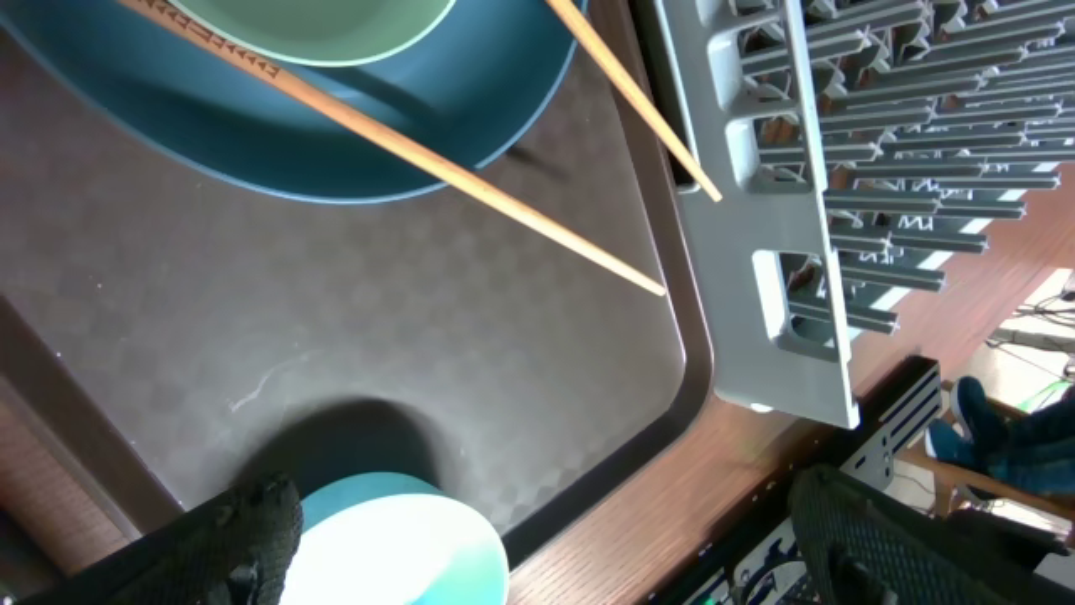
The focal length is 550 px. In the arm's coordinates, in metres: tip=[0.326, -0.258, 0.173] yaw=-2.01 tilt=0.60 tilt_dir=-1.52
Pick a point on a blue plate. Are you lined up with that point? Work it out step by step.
Blue plate: at (461, 91)
Going straight down, the gripper lands at: (335, 313)
Gap right in the picture: about 0.053 m
Gap up in the picture: about 0.098 m
Picture right, in the arm's axes = (cos(yaw), sin(yaw)) = (cos(-2.01), sin(-2.01)) = (-0.425, -0.905)
Picture up, in the arm's axes = (-sin(yaw), cos(yaw)) = (0.905, -0.425)
Move = gap right * picture right + gap up * picture up = 0.053 * (-0.425, -0.905) + 0.098 * (0.905, -0.425) = (0.066, -0.090) m
Target = tip + move = (0.326, -0.258) + (0.066, -0.090) = (0.392, -0.348) m
Distance to move = sqrt(0.066^2 + (-0.090)^2) = 0.112 m
Lined up (within 0.02 m)? 0.112 >= 0.02, so no
